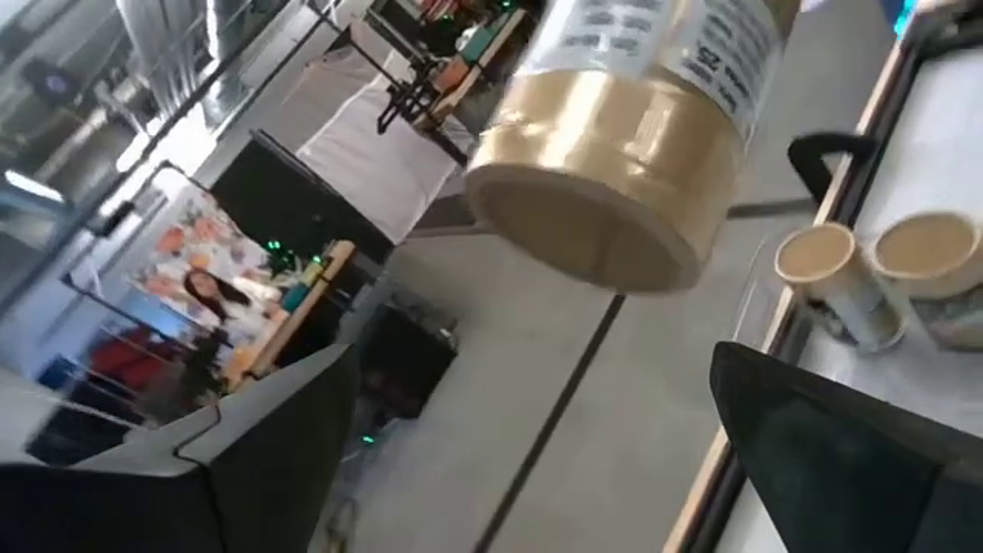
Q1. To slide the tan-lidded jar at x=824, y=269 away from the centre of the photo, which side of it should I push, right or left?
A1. left

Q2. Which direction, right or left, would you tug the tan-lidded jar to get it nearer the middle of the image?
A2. left

